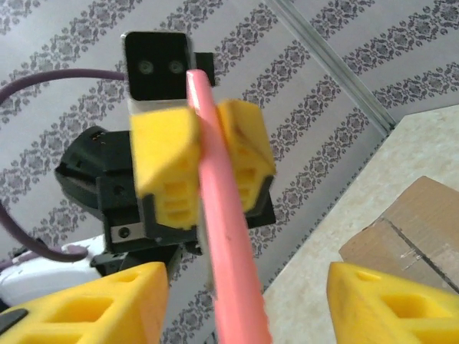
- the pink utility knife at (231, 238) gripper-relative location: Left: 0.5 centimetres, up: 1.2 centimetres, forward: 0.4 centimetres.
- gripper advance to level with the box at (430, 239): 14.9 centimetres.
- the box at (430, 239) left-right relation to gripper: Right.
